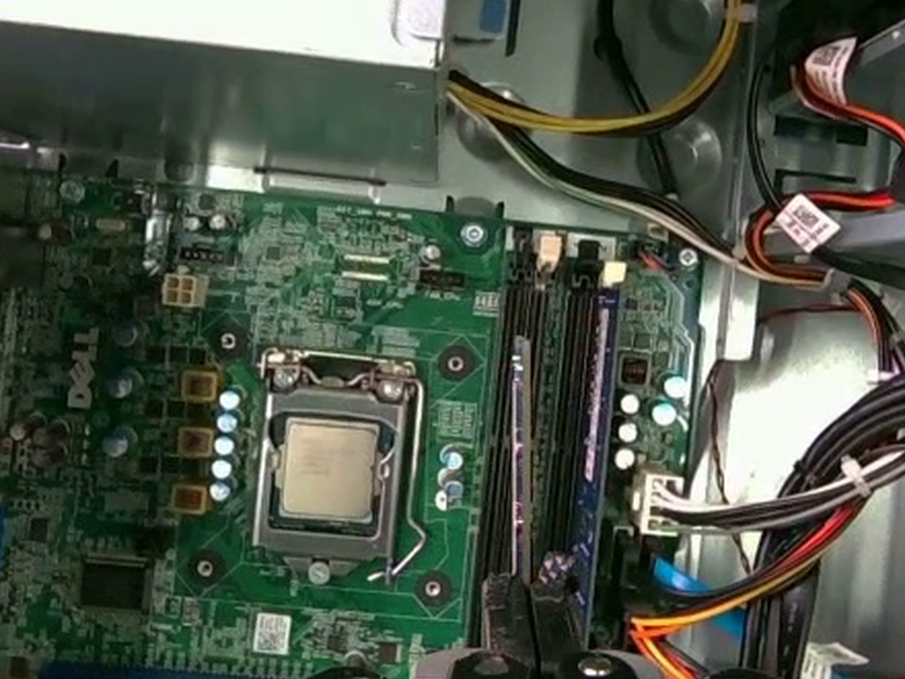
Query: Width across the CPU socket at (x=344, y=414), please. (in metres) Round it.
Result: 0.05 metres, roughly.
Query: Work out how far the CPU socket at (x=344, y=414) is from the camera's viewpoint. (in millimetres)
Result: That's 265 millimetres.
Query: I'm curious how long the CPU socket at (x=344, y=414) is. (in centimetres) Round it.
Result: close to 7 centimetres
